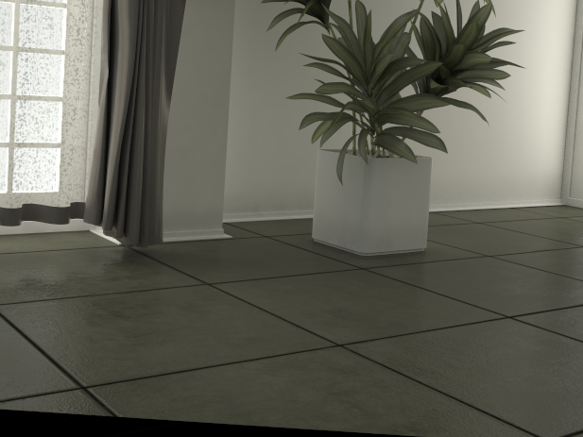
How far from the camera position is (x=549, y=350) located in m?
2.02

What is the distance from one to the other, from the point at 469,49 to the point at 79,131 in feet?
4.73

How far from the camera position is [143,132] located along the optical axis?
8.41 ft

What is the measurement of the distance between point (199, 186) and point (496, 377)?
158 centimetres

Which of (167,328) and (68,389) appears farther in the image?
(167,328)

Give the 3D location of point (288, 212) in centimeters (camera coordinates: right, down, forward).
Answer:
(-1, -3, 373)

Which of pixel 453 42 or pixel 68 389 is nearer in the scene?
pixel 68 389

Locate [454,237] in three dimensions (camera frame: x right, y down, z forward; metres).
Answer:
(0.68, 0.08, 3.51)

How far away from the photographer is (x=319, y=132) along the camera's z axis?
314 centimetres

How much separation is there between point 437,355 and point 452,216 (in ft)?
7.36

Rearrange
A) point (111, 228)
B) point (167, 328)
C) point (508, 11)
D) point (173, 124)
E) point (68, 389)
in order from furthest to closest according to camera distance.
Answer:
point (508, 11), point (173, 124), point (111, 228), point (167, 328), point (68, 389)

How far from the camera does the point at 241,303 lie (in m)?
2.27

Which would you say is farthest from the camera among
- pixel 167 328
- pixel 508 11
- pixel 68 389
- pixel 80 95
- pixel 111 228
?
pixel 508 11

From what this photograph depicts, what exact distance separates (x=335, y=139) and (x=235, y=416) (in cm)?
243

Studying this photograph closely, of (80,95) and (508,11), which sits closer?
(80,95)

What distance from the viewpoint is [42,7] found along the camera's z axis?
263cm

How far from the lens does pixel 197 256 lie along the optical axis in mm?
2824

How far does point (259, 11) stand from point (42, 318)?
6.18ft

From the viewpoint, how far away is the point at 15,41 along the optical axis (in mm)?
2553

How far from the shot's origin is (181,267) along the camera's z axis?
8.67ft

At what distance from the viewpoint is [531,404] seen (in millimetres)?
1662

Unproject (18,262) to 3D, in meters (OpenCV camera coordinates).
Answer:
(-0.83, 0.13, 2.57)

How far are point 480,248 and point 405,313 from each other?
1.12 meters
